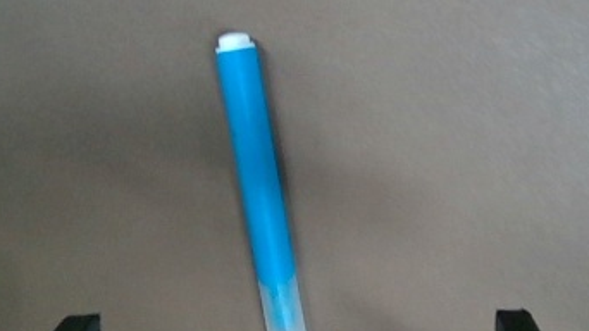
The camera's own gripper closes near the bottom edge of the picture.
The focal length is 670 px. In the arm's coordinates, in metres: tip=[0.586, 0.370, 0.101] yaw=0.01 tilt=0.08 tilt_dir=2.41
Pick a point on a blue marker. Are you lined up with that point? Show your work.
Blue marker: pixel (259, 192)
Going straight down, the gripper lands at: (329, 214)
Gap right in the image ≈ -0.026 m
Gap up in the image ≈ 0.011 m
Image right, in the arm's axes = (cos(yaw), sin(yaw)) = (cos(0.01), sin(0.01)) = (1.000, 0.010)
Image up, in the arm's axes = (-sin(yaw), cos(yaw)) = (-0.010, 1.000)
Move = gap right × image right + gap up × image up = -0.026 × (1.000, 0.010) + 0.011 × (-0.010, 1.000) = (-0.026, 0.011) m
New position = tip + move = (0.586, 0.370) + (-0.026, 0.011) = (0.560, 0.381) m
Length of the move = √((-0.026)² + 0.011²) = 0.028 m
Lined up (within 0.02 m)? 0.028 ≥ 0.02, so no
